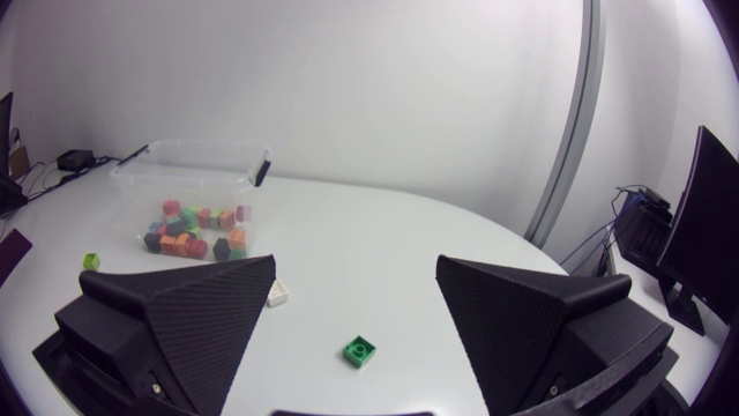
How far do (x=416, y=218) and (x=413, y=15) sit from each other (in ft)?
1.783

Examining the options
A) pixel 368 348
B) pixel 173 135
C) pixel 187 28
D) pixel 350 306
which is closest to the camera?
pixel 368 348

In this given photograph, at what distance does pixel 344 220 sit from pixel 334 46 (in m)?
0.451

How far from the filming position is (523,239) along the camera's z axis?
24.40 inches

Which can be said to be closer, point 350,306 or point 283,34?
point 350,306

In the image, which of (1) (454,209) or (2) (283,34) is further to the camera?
(1) (454,209)

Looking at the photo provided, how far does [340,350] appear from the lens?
1.028 feet

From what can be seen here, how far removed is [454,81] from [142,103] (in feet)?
3.375

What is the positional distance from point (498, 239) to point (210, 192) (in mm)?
645

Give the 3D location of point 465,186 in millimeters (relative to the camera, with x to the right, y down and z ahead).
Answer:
(346, -26, 803)

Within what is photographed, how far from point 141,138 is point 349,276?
35.43 inches

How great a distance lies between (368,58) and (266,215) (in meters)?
0.477

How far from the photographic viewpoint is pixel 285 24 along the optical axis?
0.579 meters

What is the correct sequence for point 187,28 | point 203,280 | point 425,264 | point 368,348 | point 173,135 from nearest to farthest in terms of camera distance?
point 203,280 < point 368,348 < point 425,264 < point 187,28 < point 173,135

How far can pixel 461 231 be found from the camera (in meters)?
0.625

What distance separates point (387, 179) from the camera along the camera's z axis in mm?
792

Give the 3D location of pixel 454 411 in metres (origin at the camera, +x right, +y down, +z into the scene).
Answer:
(0.121, 0.275, 0.231)

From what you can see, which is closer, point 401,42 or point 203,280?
point 203,280

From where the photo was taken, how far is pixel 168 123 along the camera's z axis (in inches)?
27.16

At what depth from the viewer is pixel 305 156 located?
758 mm

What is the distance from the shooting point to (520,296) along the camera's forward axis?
0.171ft

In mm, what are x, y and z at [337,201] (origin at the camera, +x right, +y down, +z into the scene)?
(-55, 18, 683)

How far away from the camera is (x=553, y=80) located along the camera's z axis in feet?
2.044
